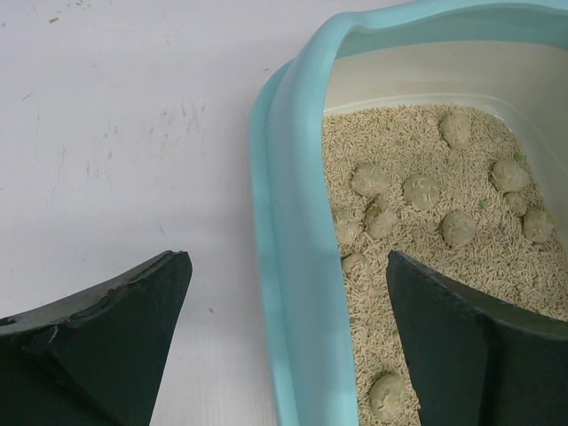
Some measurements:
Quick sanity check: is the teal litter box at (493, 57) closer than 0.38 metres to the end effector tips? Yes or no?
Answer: Yes
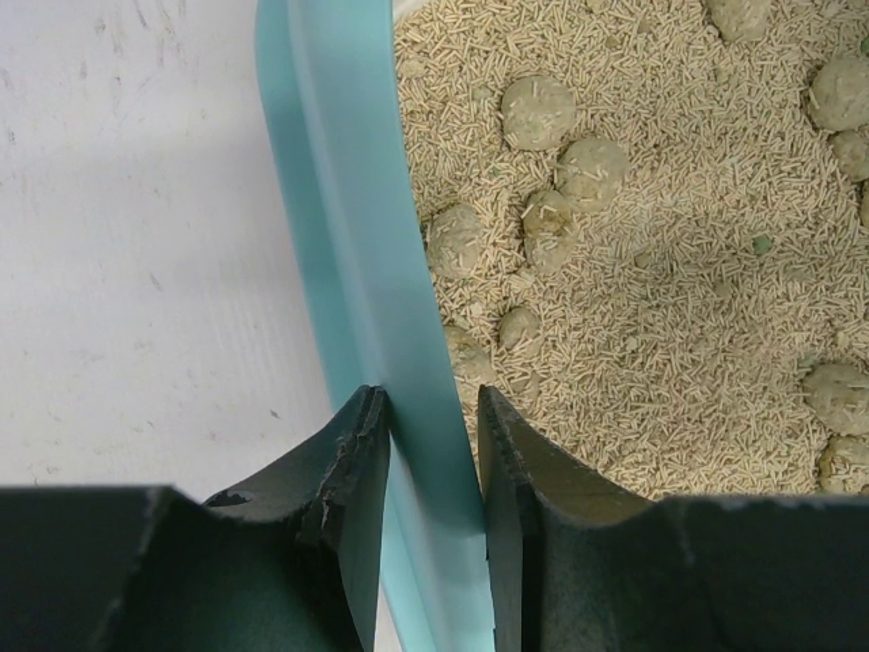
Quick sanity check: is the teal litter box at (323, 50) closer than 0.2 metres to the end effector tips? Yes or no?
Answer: Yes
